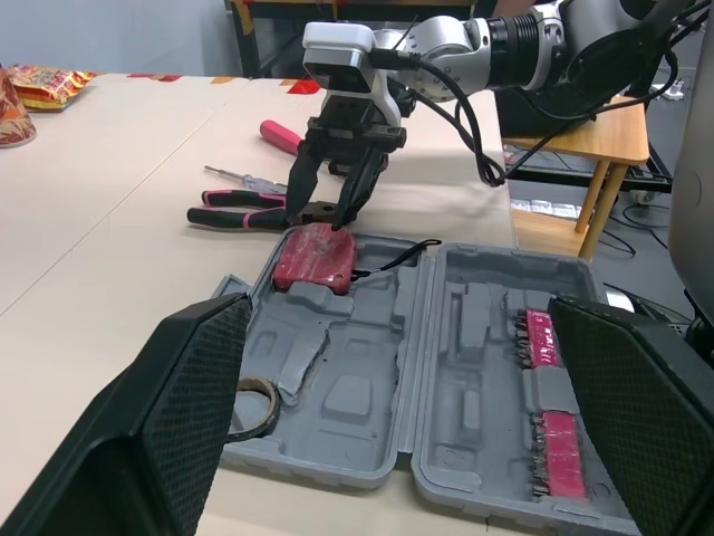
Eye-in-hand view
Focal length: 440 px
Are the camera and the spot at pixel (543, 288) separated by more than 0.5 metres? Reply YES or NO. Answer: NO
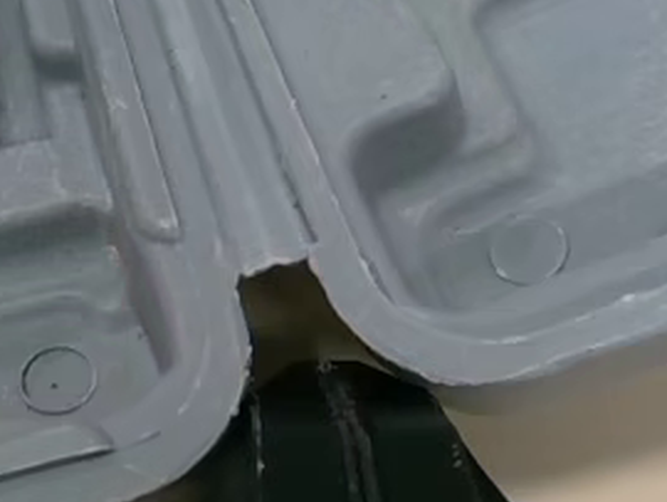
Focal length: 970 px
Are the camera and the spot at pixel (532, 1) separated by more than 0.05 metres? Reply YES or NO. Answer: YES
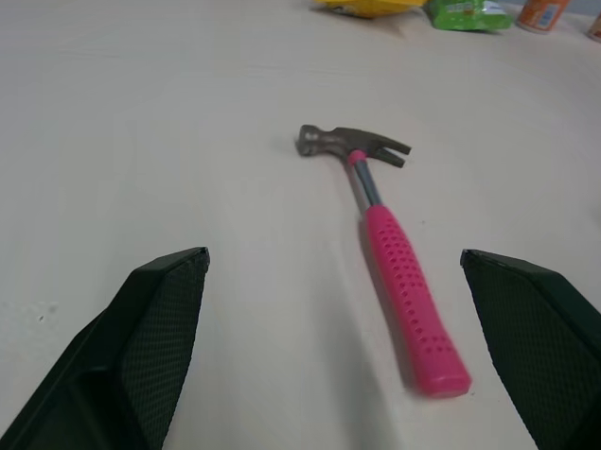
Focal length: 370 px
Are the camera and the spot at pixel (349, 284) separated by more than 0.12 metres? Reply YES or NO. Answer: YES
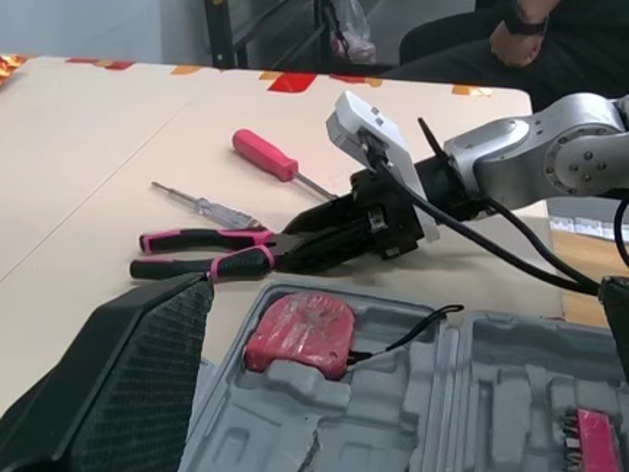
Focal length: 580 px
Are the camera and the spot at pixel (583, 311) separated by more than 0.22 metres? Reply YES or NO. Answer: YES
